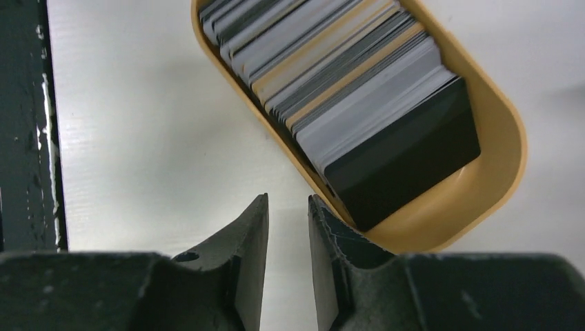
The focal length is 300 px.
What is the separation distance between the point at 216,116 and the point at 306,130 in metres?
0.076

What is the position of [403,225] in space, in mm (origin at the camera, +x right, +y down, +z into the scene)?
(70, 36, 184)

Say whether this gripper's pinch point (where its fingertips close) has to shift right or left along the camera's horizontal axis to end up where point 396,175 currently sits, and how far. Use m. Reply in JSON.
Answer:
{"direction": "right", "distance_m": 0.057}

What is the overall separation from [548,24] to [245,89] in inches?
7.58

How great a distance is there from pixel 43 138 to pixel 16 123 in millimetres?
22

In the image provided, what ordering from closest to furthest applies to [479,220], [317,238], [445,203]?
[317,238], [479,220], [445,203]

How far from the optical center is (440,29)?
147mm

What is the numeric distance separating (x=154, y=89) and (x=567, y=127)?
26.5cm

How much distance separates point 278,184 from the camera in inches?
7.61

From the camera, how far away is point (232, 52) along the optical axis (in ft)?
0.505

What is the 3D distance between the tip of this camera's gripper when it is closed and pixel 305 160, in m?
0.024

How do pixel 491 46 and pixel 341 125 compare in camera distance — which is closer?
pixel 341 125

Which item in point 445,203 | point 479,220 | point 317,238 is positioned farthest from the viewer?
point 445,203

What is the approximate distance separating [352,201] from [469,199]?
0.223 feet

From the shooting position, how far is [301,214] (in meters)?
0.192

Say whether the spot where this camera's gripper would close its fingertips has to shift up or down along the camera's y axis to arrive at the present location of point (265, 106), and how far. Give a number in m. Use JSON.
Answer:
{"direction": "up", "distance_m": 0.048}

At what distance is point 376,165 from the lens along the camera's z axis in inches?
5.97

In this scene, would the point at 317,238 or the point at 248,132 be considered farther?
the point at 248,132

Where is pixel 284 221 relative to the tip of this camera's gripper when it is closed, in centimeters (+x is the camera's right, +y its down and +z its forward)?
(-0.3, 1.8, 4.3)

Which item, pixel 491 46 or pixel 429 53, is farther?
pixel 491 46

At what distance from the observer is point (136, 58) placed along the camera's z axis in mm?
202

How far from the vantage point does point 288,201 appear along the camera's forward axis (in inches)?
7.58

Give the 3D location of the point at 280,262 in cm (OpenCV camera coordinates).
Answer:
(-0.7, 6.2, 19.2)

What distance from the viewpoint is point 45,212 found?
0.202 m

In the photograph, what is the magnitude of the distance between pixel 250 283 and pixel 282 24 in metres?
0.126

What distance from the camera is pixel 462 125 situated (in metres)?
0.155

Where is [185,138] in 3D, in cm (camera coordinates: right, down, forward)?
(-7.0, -1.9, 19.8)
